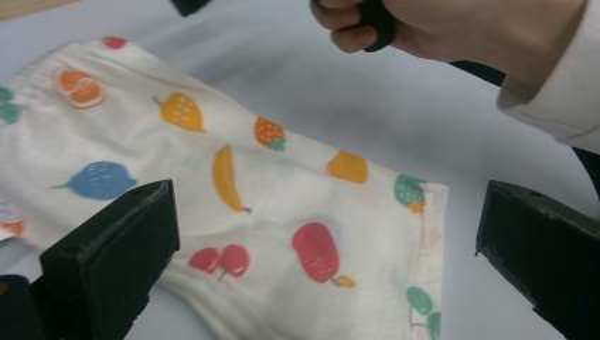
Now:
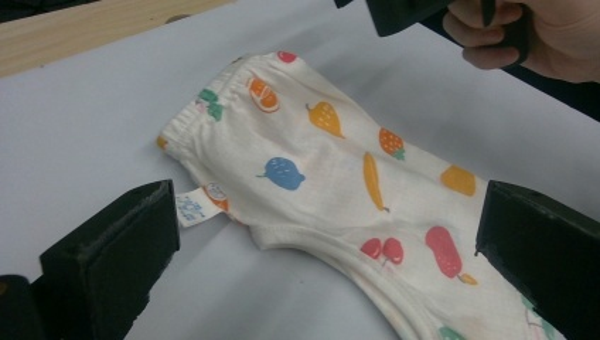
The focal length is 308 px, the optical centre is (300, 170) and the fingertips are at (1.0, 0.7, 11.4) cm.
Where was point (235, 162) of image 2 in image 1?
[28, 173]
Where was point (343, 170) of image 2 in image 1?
[185, 169]
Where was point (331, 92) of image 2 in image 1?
[185, 82]
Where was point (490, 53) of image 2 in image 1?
[351, 34]
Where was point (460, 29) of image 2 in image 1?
[320, 10]
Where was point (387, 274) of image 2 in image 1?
[223, 290]
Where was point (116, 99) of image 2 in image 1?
out of view
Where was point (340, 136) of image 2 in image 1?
[198, 130]
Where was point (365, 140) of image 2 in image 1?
[234, 133]
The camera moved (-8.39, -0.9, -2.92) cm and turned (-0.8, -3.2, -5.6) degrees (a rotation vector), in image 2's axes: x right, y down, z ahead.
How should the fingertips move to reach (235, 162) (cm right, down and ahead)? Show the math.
Same point in image 1: (28, 173)
Lens distortion: small
With the camera's turn undone = (28, 173) rotated by (0.8, 3.2, 5.6) degrees = (58, 144)
Disparity in x = 58 - 235 = -177 px
Pixels from centre = 58 - 300 = -242 px
Depth = (focal length * move right - pixels from centre * move ahead) / disparity = (308 * (-8.39) - (-242) * (-2.92)) / (-177) = (-2584.12 - 706.64) / (-177) = -3290.76 / (-177) = 18.6 cm
Right of the camera = (x - centre x) * depth / focal length = (235 - 300) * 18.6 / 308 = -3.9 cm
Down from the camera = (y - centre y) * depth / focal length = (162 - 170) * 18.6 / 308 = -0.5 cm
From the fingertips = (right, down, depth) - fingertips = (-3.9, -0.5, 18.6) - (1.0, 0.7, 11.4) = (-4.9, -1.2, 7.2) cm
Between the fingers? no
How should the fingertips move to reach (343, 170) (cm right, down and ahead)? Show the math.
Same point in image 1: (185, 169)
Lens distortion: small
With the camera's turn undone = (185, 169) rotated by (0.8, 3.2, 5.6) degrees = (205, 155)
Disparity in x = 205 - 343 = -138 px
Pixels from centre = 205 - 300 = -95 px
Depth = (focal length * move right - pixels from centre * move ahead) / disparity = (308 * (-8.39) - (-95) * (-2.92)) / (-138) = (-2584.12 - 277.4) / (-138) = -2861.52 / (-138) = 20.7 cm
Right of the camera = (x - centre x) * depth / focal length = (343 - 300) * 20.7 / 308 = 2.9 cm
Down from the camera = (y - centre y) * depth / focal length = (170 - 170) * 20.7 / 308 = 0.0 cm
From the fingertips = (right, down, depth) - fingertips = (2.9, 0.0, 20.7) - (1.0, 0.7, 11.4) = (1.9, -0.7, 9.3) cm
Between the fingers? no
